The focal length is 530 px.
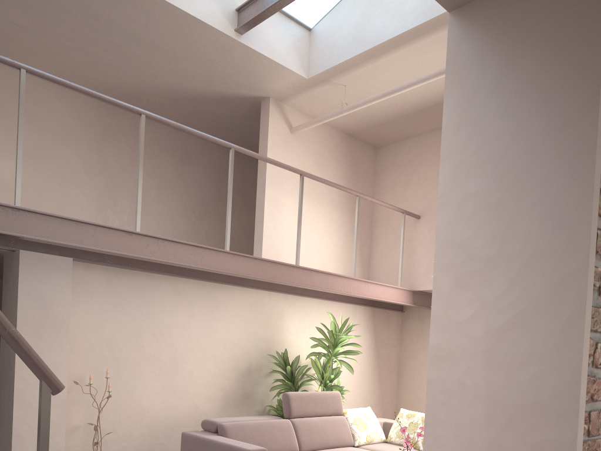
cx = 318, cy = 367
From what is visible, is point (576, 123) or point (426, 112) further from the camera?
point (426, 112)

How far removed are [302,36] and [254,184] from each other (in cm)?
276

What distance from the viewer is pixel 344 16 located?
530 cm

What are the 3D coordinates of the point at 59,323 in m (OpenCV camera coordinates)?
(-2.13, -0.36, 4.38)

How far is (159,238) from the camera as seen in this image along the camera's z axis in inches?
173

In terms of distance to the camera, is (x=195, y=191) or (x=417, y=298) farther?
(x=195, y=191)

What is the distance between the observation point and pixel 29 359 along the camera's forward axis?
1765 mm

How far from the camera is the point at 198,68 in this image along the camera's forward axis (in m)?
5.57

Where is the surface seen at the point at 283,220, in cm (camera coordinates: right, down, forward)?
(-42, -176, 635)

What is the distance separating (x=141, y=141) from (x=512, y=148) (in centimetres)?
376

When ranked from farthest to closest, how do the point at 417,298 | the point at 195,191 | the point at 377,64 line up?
the point at 195,191
the point at 417,298
the point at 377,64

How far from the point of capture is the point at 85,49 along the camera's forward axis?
17.5ft

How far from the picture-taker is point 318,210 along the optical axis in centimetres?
674

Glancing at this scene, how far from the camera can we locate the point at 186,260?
15.0ft

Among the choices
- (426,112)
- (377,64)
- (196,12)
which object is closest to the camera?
(196,12)

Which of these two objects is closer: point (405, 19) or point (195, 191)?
point (405, 19)

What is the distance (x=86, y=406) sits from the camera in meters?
4.76

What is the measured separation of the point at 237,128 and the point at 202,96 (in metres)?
0.87

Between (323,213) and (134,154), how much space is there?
8.30ft

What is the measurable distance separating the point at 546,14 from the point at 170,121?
385 cm

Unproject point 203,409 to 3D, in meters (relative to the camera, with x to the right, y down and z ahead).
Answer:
(-1.21, 0.44, 5.61)

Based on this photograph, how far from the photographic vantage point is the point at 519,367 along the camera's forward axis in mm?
1225

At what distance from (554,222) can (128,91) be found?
251 inches
